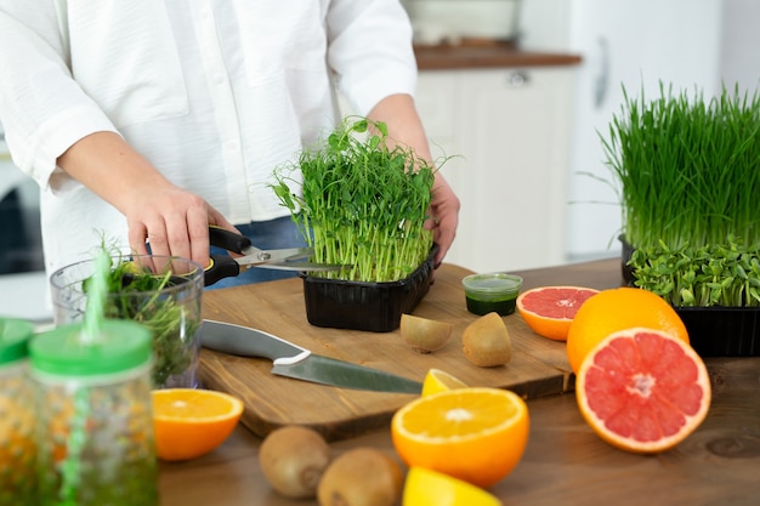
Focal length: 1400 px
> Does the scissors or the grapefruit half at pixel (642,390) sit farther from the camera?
scissors
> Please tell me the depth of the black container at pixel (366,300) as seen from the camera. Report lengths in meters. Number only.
1.36
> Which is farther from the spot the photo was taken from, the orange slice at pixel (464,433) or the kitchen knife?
kitchen knife
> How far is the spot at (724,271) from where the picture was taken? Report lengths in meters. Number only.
1.30
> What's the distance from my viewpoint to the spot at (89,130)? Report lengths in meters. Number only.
1.45
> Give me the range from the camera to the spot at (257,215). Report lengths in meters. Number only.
1.66
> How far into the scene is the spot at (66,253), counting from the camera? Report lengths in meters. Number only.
1.62
